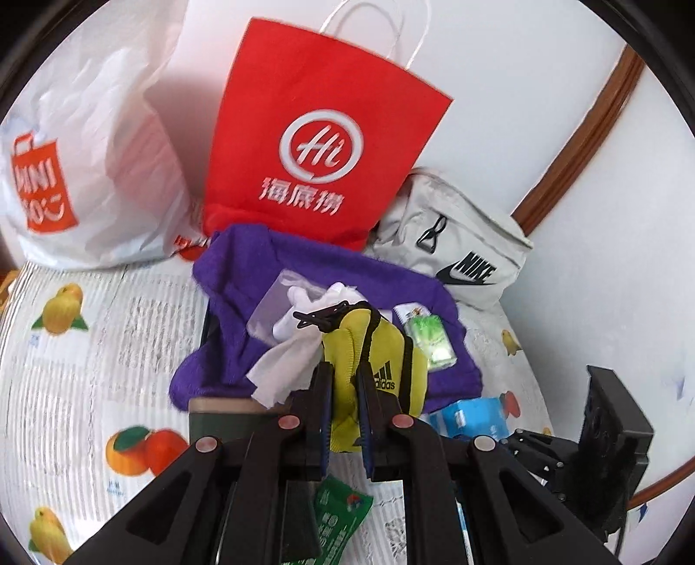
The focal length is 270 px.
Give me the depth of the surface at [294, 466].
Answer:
63 mm
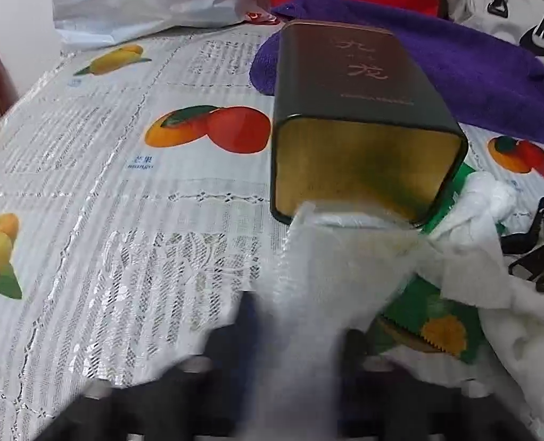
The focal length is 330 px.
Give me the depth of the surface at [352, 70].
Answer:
133 mm
